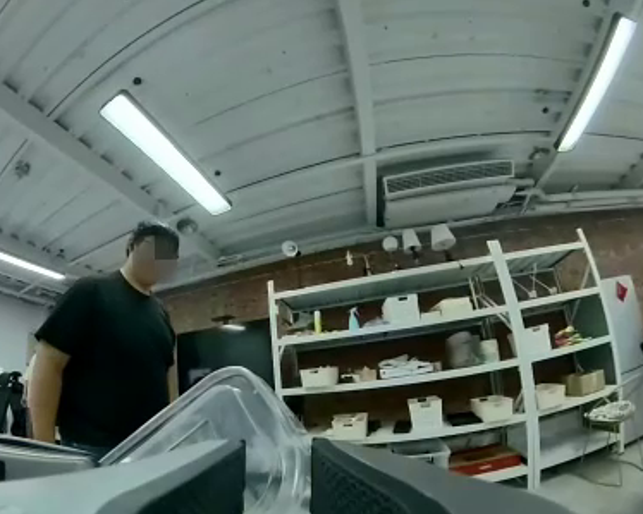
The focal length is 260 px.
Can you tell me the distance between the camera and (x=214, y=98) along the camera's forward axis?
1616 millimetres

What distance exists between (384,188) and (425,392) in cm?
192.2

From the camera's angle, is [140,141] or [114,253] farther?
[114,253]

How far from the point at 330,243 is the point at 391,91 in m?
1.616

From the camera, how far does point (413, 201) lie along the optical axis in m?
2.490

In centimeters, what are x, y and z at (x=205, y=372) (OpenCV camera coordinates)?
(-115.2, 113.1, 224.3)

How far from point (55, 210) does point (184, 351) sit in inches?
82.76

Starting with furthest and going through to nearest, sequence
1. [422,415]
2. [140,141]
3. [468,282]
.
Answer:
[468,282]
[422,415]
[140,141]

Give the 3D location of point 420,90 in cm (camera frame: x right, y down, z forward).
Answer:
(74.2, -123.9, 180.5)

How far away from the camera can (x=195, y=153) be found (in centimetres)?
197.4

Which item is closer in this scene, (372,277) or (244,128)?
(244,128)

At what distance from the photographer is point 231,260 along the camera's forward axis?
123.82 inches

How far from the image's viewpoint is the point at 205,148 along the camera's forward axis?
196.2 cm

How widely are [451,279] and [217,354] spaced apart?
2376mm

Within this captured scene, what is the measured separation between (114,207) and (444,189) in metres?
3.229

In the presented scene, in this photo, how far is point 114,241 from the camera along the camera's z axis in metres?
2.482

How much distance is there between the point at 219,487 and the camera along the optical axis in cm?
5.4

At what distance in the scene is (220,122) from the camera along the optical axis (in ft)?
5.884

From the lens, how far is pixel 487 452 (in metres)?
1.609

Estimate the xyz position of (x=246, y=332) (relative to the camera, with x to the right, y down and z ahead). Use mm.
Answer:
(-710, 712, 2329)

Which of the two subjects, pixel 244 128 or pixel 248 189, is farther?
pixel 248 189

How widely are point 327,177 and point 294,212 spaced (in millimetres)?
589

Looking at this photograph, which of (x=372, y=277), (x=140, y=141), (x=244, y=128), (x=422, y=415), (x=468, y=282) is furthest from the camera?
(x=468, y=282)
